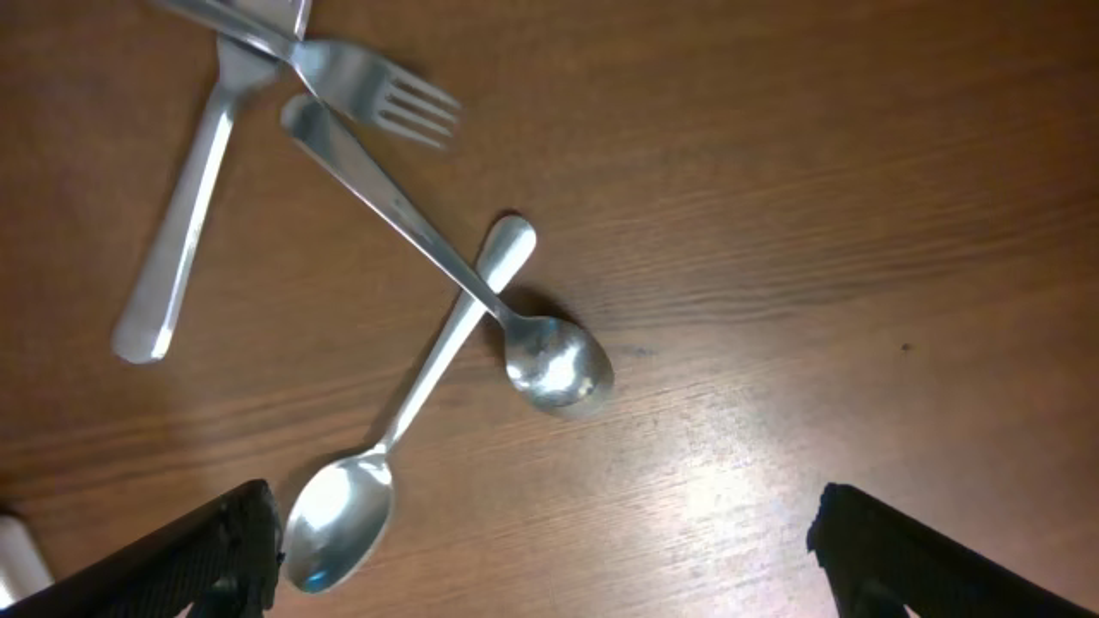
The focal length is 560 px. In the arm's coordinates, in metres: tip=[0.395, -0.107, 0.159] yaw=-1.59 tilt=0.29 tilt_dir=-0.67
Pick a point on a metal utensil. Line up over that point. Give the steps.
Metal utensil: at (558, 363)
Where the gripper would land: (483, 313)
Error right in the picture: about 0.034 m
Error up in the picture: about -0.023 m
Picture right, in the arm's axes = (cos(yaw), sin(yaw)) = (cos(-1.59), sin(-1.59)) = (-0.019, -1.000)
Picture up, in the arm's axes = (-sin(yaw), cos(yaw)) = (1.000, -0.019)
Move = error right * picture right + error up * picture up = 0.034 * (-0.019, -1.000) + (-0.023) * (1.000, -0.019) = (-0.024, -0.034) m
New position = tip + move = (0.395, -0.107) + (-0.024, -0.034) = (0.371, -0.141) m
Length of the move = sqrt((-0.024)^2 + (-0.034)^2) = 0.042 m
Already lined up (within 0.02 m)? 0.042 >= 0.02, so no
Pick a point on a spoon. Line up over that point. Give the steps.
Spoon: at (340, 514)
Where the gripper would land: (483, 313)
Error right in the picture: about -0.067 m
Error up in the picture: about -0.093 m
Picture right, in the arm's axes = (cos(yaw), sin(yaw)) = (cos(-1.59), sin(-1.59)) = (-0.019, -1.000)
Picture up, in the arm's axes = (-sin(yaw), cos(yaw)) = (1.000, -0.019)
Move = error right * picture right + error up * picture up = -0.067 * (-0.019, -1.000) + (-0.093) * (1.000, -0.019) = (-0.092, 0.069) m
New position = tip + move = (0.395, -0.107) + (-0.092, 0.069) = (0.303, -0.038) m
Length of the move = sqrt((-0.092)^2 + 0.069^2) = 0.115 m
Already lined up (within 0.02 m)? 0.115 >= 0.02, so no
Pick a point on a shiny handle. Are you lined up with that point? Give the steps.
Shiny handle: at (146, 325)
Where the gripper would land: (483, 313)
Error right in the picture: about -0.140 m
Error up in the picture: about -0.001 m
Picture right, in the arm's axes = (cos(yaw), sin(yaw)) = (cos(-1.59), sin(-1.59)) = (-0.019, -1.000)
Picture up, in the arm's axes = (-sin(yaw), cos(yaw)) = (1.000, -0.019)
Move = error right * picture right + error up * picture up = -0.140 * (-0.019, -1.000) + (-0.001) * (1.000, -0.019) = (0.002, 0.140) m
New position = tip + move = (0.395, -0.107) + (0.002, 0.140) = (0.397, 0.033) m
Length of the move = sqrt(0.002^2 + 0.140^2) = 0.140 m
Lined up (within 0.02 m)? 0.140 >= 0.02, so no
